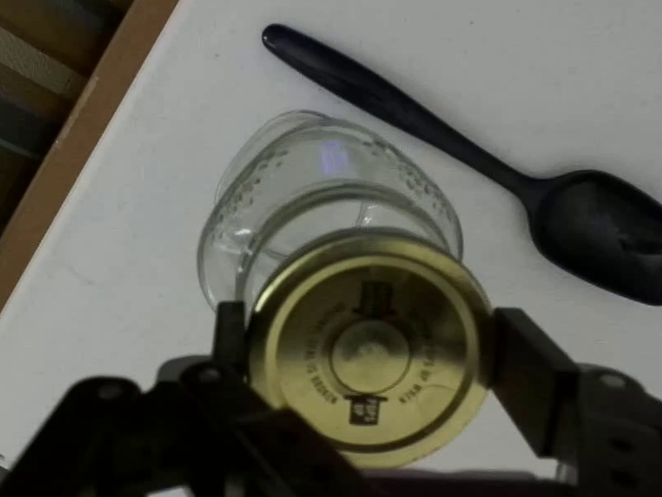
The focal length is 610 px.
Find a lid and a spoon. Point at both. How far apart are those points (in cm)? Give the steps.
Lid: at (371, 312), depth ≈ 15.2 cm
Spoon: at (611, 235), depth ≈ 31.3 cm
Difference in the image plane ≈ 15.4 cm
Depth difference = 31.3 - 15.2 = 16.1 cm
Total distance = √(difference in the image plane² + depth difference²) = √(15.4² + 16.1²) = 22.3 cm
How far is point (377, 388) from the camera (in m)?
0.15
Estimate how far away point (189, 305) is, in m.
0.35
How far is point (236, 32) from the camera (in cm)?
30.7
